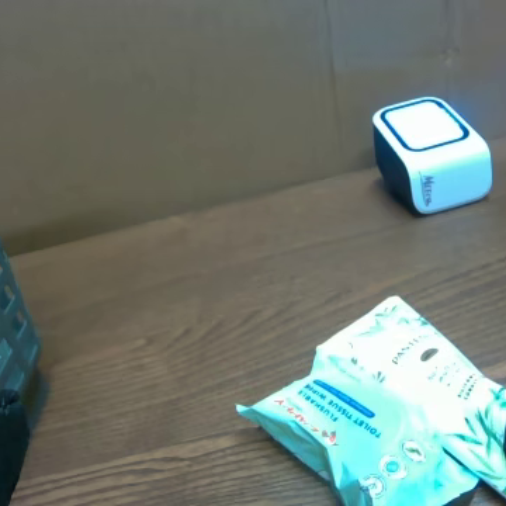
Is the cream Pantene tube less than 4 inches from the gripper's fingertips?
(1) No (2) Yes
(1)

